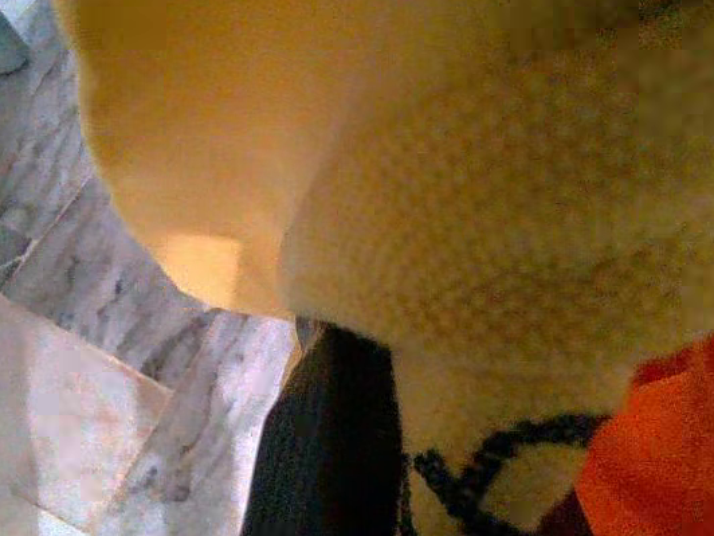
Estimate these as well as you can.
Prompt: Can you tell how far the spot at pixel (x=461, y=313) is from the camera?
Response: 2.2 inches

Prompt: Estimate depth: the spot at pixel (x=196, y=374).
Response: 29.1 inches

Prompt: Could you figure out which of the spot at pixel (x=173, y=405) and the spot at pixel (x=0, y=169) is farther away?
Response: the spot at pixel (x=0, y=169)

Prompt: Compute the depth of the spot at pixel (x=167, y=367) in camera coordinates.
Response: 29.1 inches

